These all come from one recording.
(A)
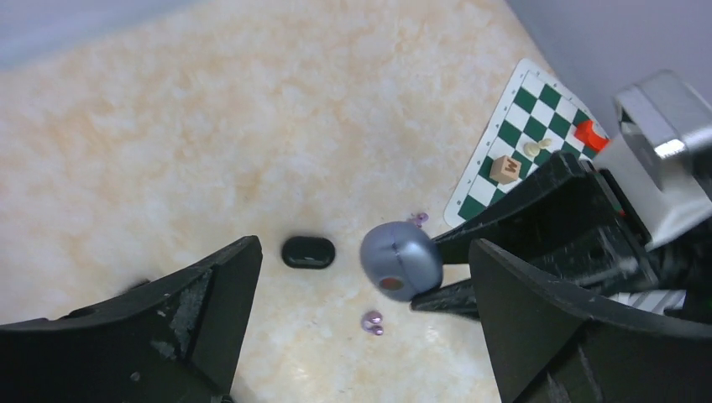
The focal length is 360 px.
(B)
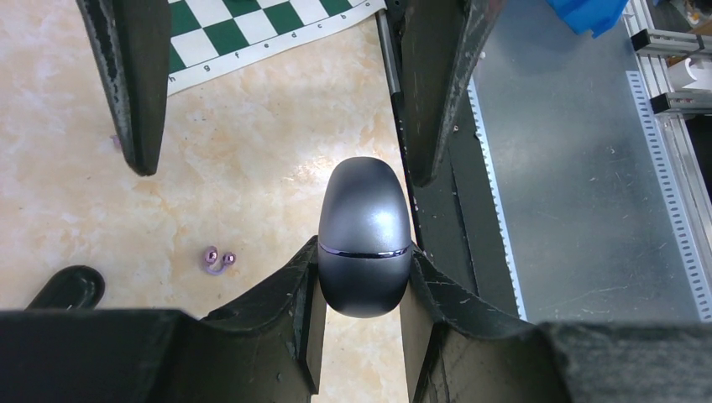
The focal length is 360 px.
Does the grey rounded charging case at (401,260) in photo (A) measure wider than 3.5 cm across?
yep
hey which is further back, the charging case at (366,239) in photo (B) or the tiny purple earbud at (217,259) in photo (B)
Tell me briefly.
The tiny purple earbud is farther.
